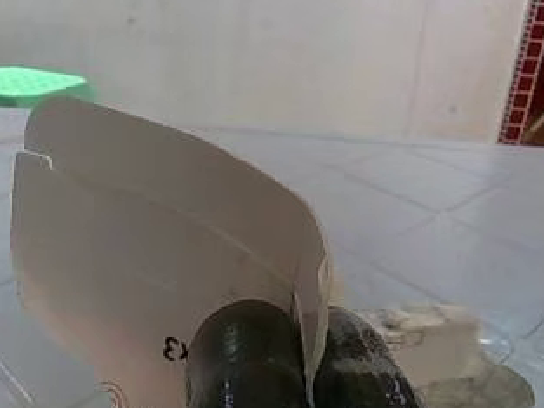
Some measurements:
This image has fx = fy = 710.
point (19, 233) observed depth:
6 inches.
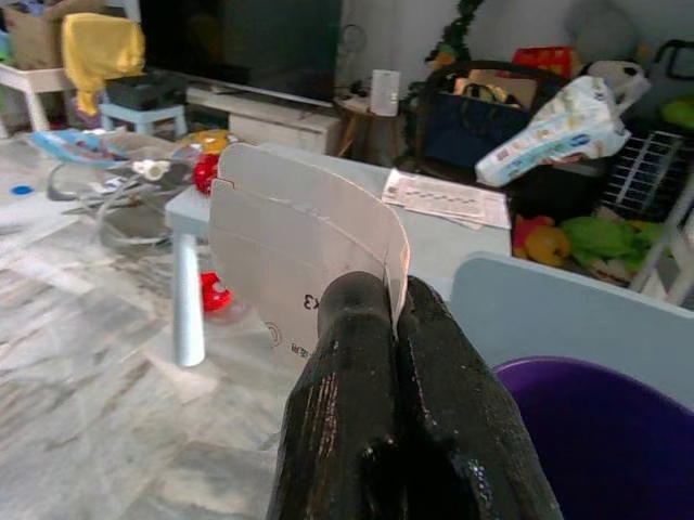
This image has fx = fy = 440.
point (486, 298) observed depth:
23 inches.
